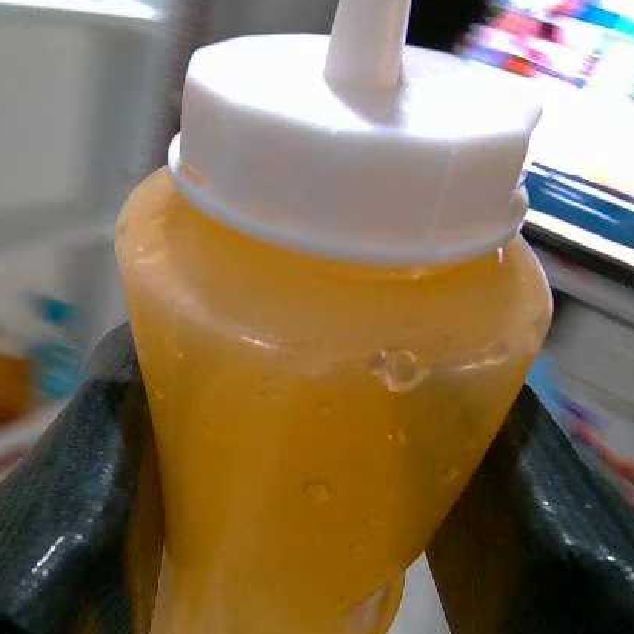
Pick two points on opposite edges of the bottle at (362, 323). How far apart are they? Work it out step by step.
Real size: about 4.4 cm
Edges: (134, 337), (550, 313)
Apparent size = sqrt((550 - 134)^2 + (337 - 313)^2) = 417 px
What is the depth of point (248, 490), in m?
0.064
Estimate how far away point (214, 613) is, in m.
0.079
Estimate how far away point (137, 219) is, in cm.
6.6
